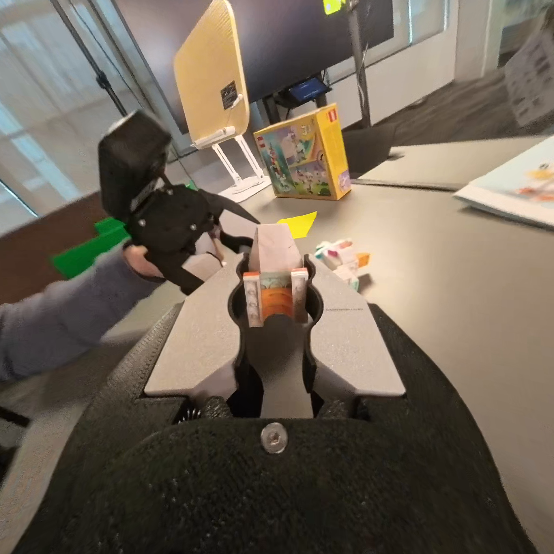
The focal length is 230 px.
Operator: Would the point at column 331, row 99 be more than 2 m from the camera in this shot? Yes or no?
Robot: Yes
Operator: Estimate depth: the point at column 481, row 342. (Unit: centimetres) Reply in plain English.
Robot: The point at column 481, row 342 lies at roughly 16.2 cm from the camera.
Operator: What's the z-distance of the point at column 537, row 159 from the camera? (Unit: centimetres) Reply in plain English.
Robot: The estimated depth of the point at column 537, row 159 from the camera is 26.6 cm.
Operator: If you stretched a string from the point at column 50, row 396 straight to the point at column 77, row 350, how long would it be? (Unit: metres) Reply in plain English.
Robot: The point at column 77, row 350 lies at a distance from the point at column 50, row 396 of about 0.057 m.
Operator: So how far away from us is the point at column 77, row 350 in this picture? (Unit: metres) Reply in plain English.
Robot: The point at column 77, row 350 appears at a camera distance of 0.313 m.
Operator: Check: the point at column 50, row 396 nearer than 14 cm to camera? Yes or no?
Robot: No
